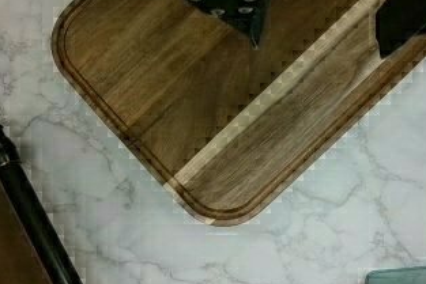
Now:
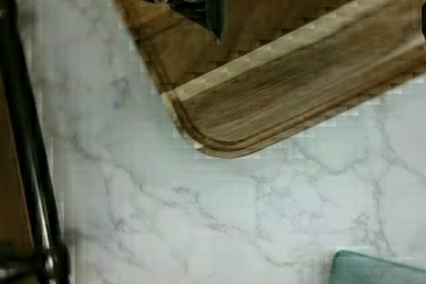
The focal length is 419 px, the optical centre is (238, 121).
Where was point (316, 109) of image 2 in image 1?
[304, 153]
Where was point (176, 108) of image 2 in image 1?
[180, 192]
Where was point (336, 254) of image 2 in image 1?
[367, 278]
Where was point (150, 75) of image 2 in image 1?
[149, 171]
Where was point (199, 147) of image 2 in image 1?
[211, 222]
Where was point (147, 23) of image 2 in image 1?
[134, 124]
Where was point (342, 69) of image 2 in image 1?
[314, 112]
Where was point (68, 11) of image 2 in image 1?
[59, 137]
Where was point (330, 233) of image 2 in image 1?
[354, 260]
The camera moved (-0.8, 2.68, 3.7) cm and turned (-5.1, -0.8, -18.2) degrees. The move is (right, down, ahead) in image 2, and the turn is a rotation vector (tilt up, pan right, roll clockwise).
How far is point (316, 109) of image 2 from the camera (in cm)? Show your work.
Same point in image 1: (304, 153)
Lens distortion: small
Without the rotation = (304, 153) rotated by (5.1, 0.8, 18.2) degrees = (302, 136)
Parallax in y = 136 - 109 = 27 px
Pixels from centre = 136 - 121 = 15 px
Depth = (focal length * move down - pixels from centre * move ahead) / parallax = (419 * 2.68 - 15 * 3.7) / 27 = (1122.92 - 55.5) / 27 = 1067.42 / 27 = 39.5 cm
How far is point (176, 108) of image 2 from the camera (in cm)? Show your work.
Same point in image 1: (180, 192)
Lens distortion: small
Without the rotation = (180, 192) rotated by (5.1, 0.8, 18.2) degrees = (173, 134)
Parallax in y = 134 - 108 = 26 px
Pixels from centre = 134 - 121 = 13 px
Depth = (focal length * move down - pixels from centre * move ahead) / parallax = (419 * 2.68 - 13 * 3.7) / 26 = (1122.92 - 48.1) / 26 = 1074.82 / 26 = 41.3 cm
